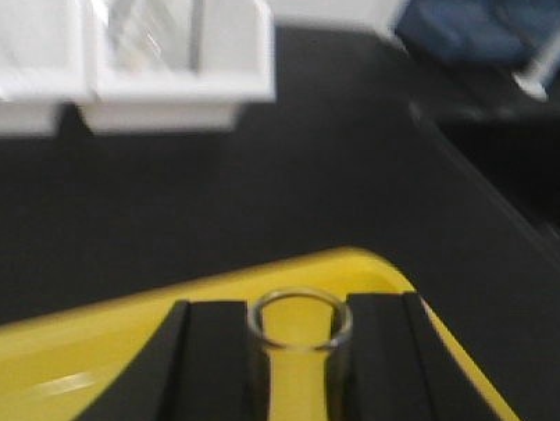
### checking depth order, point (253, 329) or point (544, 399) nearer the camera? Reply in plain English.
Point (253, 329), it seems.

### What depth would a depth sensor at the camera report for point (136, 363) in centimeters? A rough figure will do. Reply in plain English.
The camera is 10 centimetres from point (136, 363).

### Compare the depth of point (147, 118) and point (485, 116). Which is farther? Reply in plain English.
Probably point (485, 116).

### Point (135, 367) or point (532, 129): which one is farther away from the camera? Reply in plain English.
Farther: point (532, 129)

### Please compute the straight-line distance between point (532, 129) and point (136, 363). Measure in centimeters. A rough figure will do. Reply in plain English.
Just about 89 centimetres.

